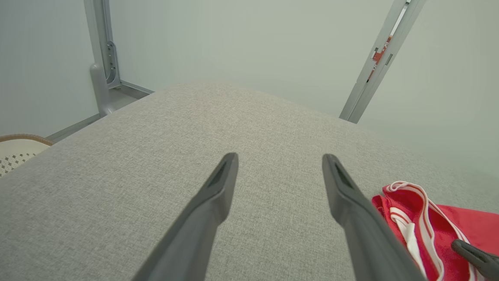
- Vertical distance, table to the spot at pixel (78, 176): 0.0 centimeters.
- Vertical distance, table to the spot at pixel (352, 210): 13.7 centimeters.
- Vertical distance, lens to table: 19.6 centimeters.
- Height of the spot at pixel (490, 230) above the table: 3.1 centimeters.
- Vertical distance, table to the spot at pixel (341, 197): 13.6 centimeters.
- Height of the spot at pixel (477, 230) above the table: 3.0 centimeters.
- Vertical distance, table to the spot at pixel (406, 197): 2.5 centimeters.
